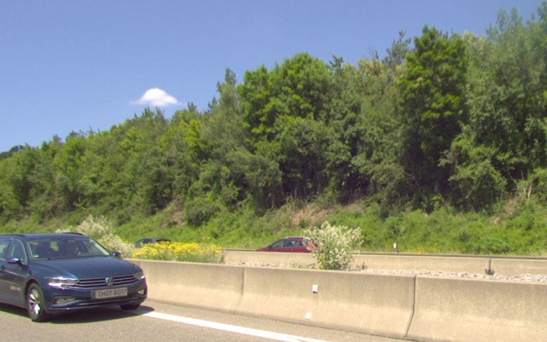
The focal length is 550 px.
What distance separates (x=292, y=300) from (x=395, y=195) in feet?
115

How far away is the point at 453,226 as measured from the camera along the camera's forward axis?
121 feet

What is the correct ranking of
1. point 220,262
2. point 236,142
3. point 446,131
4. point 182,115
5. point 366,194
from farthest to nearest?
point 182,115, point 236,142, point 366,194, point 446,131, point 220,262

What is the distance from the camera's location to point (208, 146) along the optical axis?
61.9m

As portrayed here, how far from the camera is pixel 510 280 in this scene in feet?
23.9

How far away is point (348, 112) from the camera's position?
46.5 metres

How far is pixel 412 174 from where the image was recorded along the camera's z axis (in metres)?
41.8

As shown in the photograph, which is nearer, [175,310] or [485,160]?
[175,310]

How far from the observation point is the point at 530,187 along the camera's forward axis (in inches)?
1410

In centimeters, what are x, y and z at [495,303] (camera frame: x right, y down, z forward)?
(263, 153, 625)

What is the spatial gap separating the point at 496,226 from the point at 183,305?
29.3 metres

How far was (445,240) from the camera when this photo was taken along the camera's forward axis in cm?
3520

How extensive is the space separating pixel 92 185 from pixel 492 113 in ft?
183

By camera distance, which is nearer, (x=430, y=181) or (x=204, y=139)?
(x=430, y=181)

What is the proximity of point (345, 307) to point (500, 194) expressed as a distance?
32039 millimetres

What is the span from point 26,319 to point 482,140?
35254 millimetres

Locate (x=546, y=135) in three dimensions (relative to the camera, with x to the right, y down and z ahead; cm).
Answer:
(1826, -237, 3587)

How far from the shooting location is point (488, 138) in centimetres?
3710

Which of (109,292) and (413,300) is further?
(109,292)

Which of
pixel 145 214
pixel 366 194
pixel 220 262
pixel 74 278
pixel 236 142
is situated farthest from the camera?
pixel 145 214

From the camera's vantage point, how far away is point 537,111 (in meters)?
36.2

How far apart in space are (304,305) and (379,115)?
39.3 metres

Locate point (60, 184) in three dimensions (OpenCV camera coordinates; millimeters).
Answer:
(-29851, 2034, 81950)
